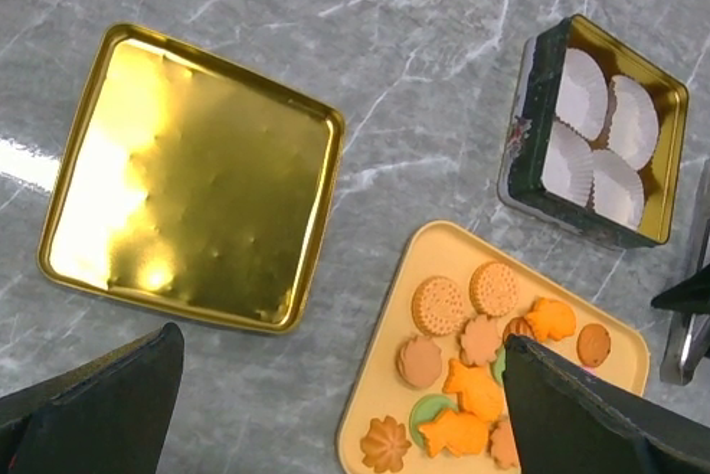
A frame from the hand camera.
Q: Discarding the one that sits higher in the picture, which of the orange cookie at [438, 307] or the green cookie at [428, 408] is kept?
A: The green cookie.
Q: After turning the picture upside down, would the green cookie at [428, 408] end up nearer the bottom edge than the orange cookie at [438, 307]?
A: No.
